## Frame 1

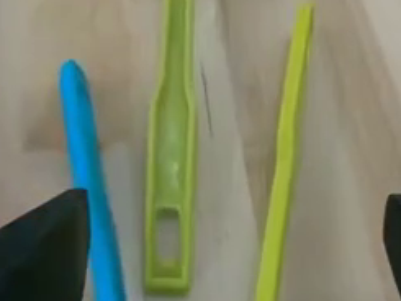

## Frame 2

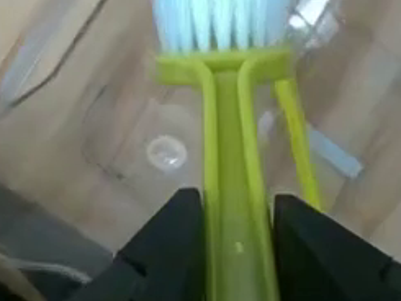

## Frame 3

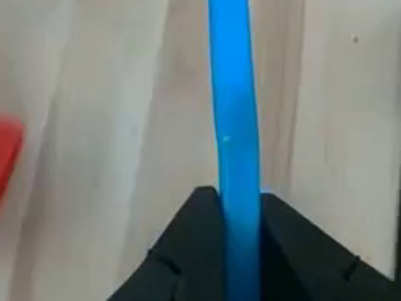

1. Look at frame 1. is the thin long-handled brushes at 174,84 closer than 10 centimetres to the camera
no
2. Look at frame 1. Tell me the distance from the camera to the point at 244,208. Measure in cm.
Maybe 20.9 centimetres.
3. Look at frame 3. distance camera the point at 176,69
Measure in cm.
I'd estimate 26.1 centimetres.
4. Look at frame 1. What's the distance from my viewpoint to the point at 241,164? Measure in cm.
Roughly 21.6 centimetres.
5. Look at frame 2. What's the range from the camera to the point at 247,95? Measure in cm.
11.0 centimetres or so.
